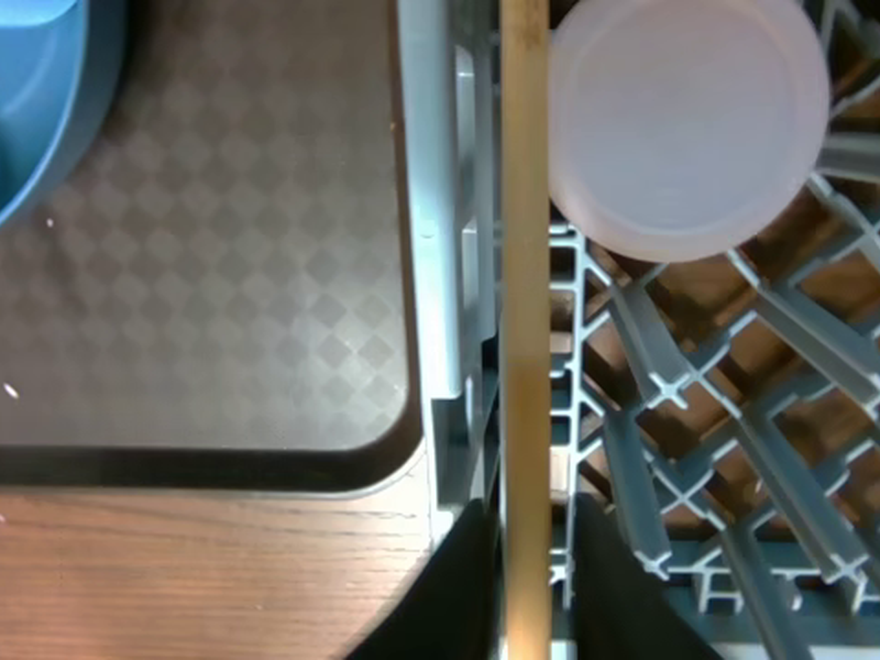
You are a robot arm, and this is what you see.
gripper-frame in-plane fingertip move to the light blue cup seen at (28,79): Left by 17 cm; up by 6 cm.
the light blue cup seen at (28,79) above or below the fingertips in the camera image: Above.
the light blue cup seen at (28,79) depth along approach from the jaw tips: 15 cm.
